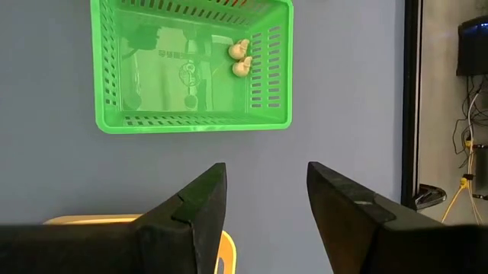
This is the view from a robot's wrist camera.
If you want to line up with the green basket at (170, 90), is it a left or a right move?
left
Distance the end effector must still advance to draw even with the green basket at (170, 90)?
about 13 cm
